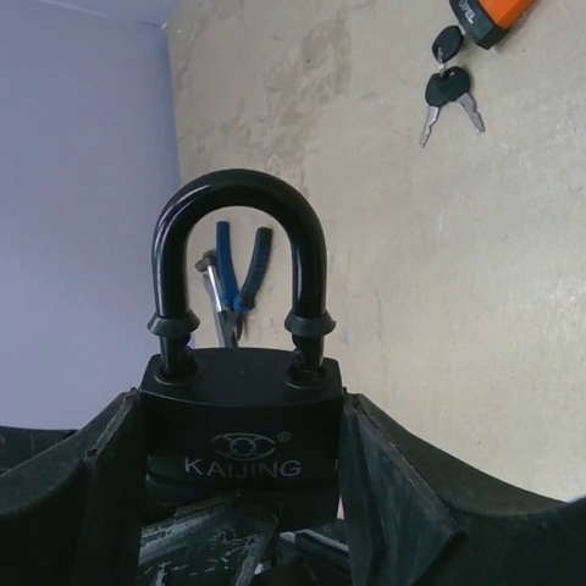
What forward advance puts the fingertips level with the key near (447,45)?
12.3 inches
Estimate the camera's range to the black padlock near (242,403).
5.1 inches
what's the side-to-side gap from the fingers to the key near (447,45)
5.7 inches to the right
